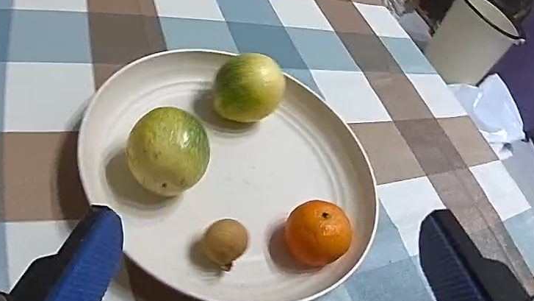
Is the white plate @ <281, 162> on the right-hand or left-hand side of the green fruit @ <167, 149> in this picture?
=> right
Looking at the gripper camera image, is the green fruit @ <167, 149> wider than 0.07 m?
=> no
